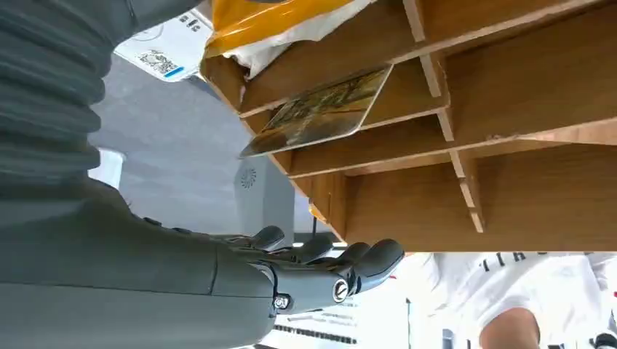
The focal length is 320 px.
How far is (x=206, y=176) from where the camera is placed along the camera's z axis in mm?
3191

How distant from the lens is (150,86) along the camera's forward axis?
169.3 cm

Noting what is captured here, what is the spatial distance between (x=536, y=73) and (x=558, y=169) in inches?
3.08

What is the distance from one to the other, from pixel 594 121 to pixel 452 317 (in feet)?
2.564

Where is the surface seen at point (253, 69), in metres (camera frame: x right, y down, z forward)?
(-0.029, -0.056, 0.165)

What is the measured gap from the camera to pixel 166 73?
0.225 m

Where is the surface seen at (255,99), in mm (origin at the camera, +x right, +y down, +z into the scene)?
(-29, -41, 167)

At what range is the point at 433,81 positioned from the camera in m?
0.127

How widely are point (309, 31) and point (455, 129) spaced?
0.081 m

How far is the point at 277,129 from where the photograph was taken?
131mm

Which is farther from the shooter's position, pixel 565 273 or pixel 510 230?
pixel 565 273

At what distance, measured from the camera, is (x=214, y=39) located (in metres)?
0.157

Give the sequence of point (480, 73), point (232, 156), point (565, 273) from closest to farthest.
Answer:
point (480, 73) < point (565, 273) < point (232, 156)

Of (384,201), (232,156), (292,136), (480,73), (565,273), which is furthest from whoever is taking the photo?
(232,156)

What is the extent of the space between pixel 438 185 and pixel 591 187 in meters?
0.080

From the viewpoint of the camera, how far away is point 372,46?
5.11 inches

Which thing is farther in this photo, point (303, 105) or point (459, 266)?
point (459, 266)

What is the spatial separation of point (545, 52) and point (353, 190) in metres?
0.152

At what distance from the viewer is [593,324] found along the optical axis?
71.3 cm

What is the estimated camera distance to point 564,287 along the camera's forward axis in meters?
0.723

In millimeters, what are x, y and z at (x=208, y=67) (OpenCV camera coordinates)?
(-51, -55, 159)

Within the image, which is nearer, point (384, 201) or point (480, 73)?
point (480, 73)

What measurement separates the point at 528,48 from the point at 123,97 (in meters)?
2.095
